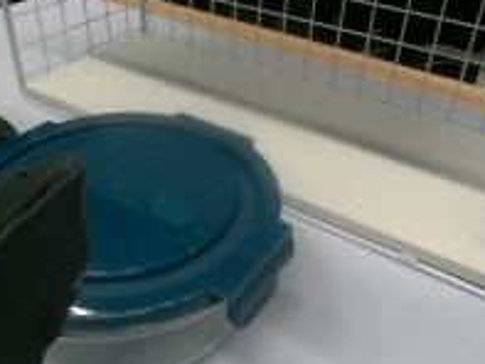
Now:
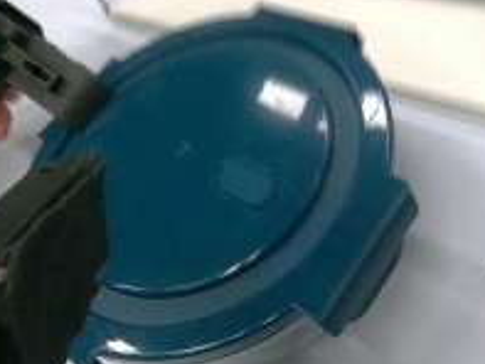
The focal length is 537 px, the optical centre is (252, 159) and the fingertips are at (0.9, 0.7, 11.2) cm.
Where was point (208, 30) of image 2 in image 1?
[132, 116]
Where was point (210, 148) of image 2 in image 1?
[140, 189]
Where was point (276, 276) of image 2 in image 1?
[195, 273]
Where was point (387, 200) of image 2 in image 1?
[280, 241]
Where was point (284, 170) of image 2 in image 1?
[202, 209]
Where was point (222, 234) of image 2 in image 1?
[153, 243]
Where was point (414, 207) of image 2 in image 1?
[292, 248]
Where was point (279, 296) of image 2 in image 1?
[198, 283]
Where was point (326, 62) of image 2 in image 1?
[231, 151]
